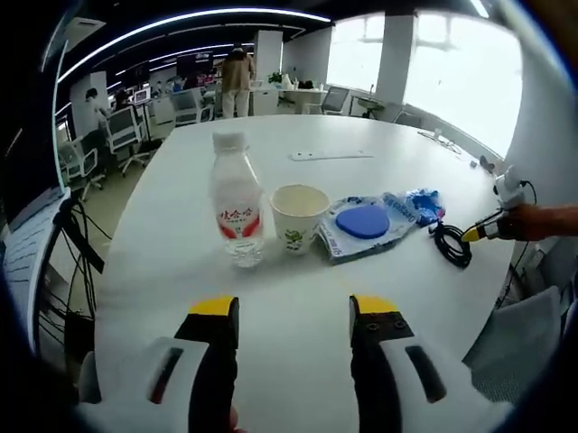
Say the depth of the surface at (x=383, y=124). A rough figure will do.
About 1119 mm.
What distance separates the surface at (x=143, y=197) from the surface at (x=366, y=91)? A rough figure will do.
About 3704 mm.
What's the distance to the surface at (x=380, y=328) from the camera position? A rough figure will do.
About 71 mm.
Q: distance between the surface at (x=380, y=328) and the surface at (x=372, y=243)? A rough figure will do.
About 227 mm.
I'd like to know the distance between the surface at (x=195, y=116) and the surface at (x=374, y=59). A rough figure will do.
About 3160 mm.
